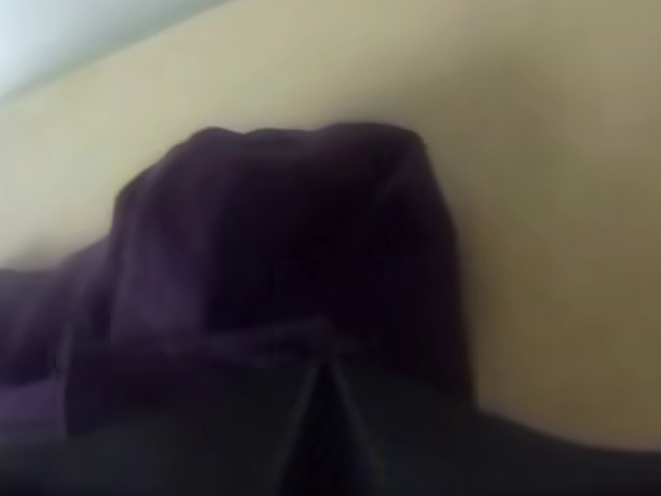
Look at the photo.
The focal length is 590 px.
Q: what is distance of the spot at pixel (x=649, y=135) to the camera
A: About 14.5 cm
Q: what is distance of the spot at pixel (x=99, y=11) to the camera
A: About 43.4 cm
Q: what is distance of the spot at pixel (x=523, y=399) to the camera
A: About 14.1 cm
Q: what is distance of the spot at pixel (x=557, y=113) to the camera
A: About 16.2 cm
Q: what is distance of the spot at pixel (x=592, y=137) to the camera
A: About 15.4 cm
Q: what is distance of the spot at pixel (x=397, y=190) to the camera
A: About 13.7 cm
